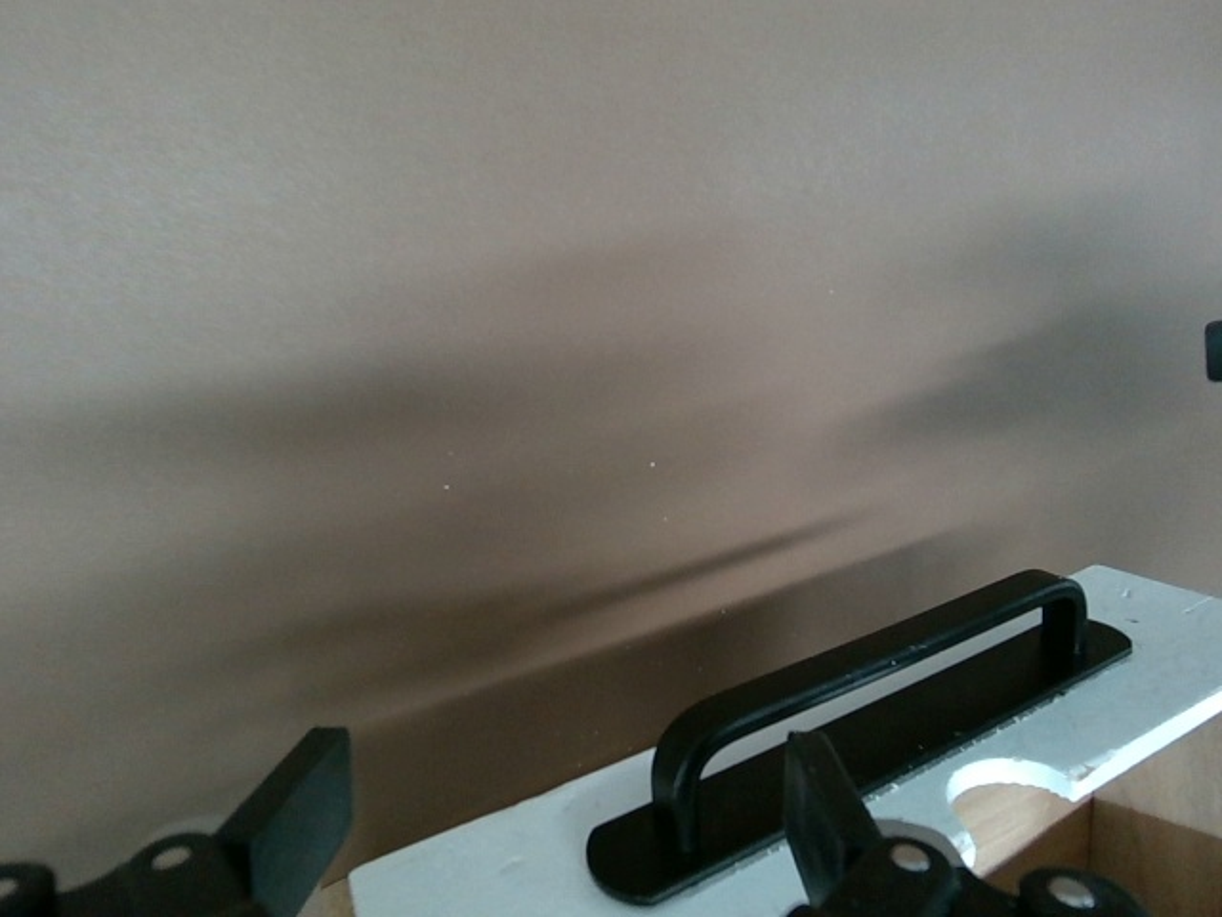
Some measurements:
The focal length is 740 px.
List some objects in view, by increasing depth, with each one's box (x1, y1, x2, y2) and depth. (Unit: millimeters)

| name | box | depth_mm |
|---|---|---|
| black door handle | [586, 569, 1130, 904] | 196 |
| white wooden board | [351, 567, 1222, 917] | 207 |

